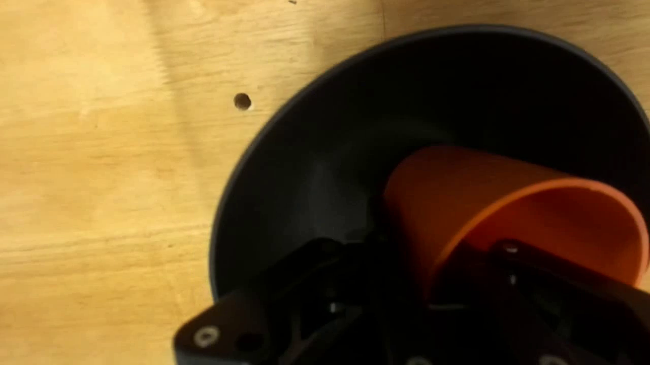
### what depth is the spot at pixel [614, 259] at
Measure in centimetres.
13.7cm

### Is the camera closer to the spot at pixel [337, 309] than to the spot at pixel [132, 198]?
Yes

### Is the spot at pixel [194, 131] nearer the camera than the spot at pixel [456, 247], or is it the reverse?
The spot at pixel [456, 247]

